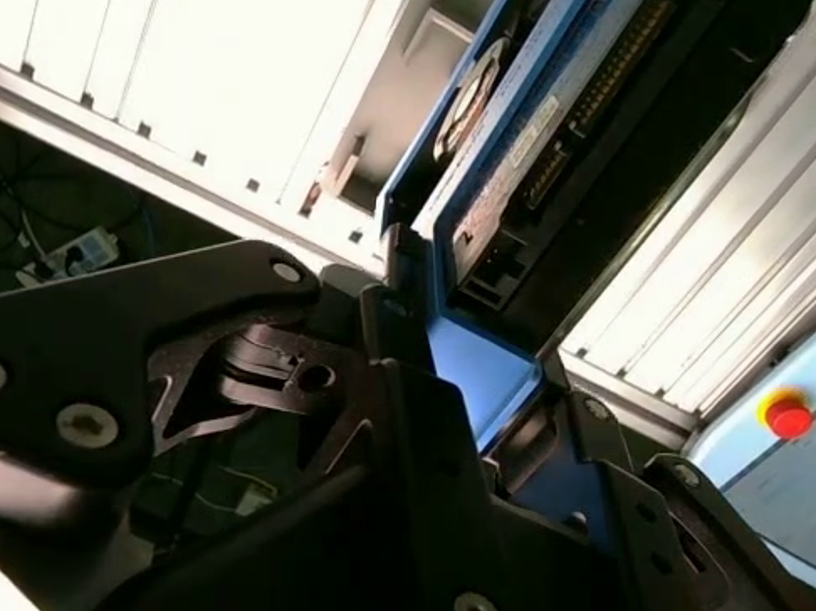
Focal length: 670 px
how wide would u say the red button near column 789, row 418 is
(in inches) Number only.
1.2
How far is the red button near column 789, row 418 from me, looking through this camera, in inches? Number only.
19.1
